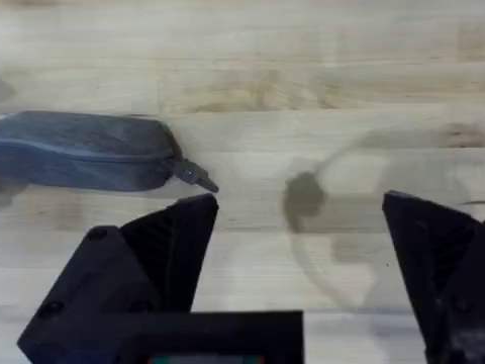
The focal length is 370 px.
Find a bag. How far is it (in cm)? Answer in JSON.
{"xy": [72, 152], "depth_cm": 34.5}
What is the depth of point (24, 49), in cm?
45.1
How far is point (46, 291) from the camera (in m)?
0.447
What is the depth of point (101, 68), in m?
0.439
